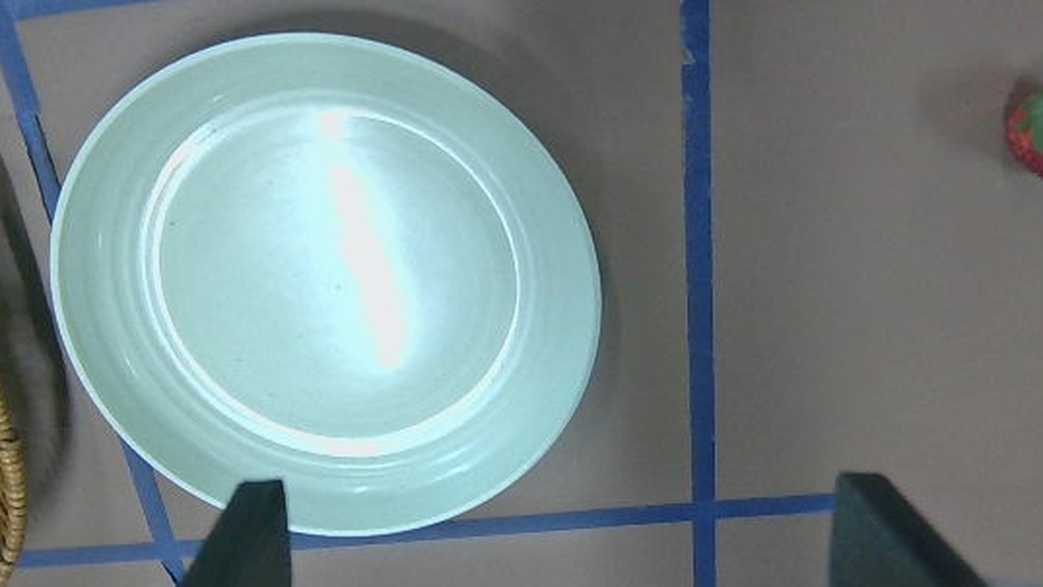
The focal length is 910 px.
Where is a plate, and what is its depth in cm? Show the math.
Position in the image: (325, 271)
Opposite edges: (60, 198), (591, 367)
Size in the image = √((591 − 60)² + (367 − 198)²) = 557 px
Actual size ≈ 19.5 cm
Distance = focal length × actual size / size in the image = 910 × 19.5 / 557 = 31.9 cm
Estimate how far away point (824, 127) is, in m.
0.32
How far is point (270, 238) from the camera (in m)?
0.34
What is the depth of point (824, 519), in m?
0.39
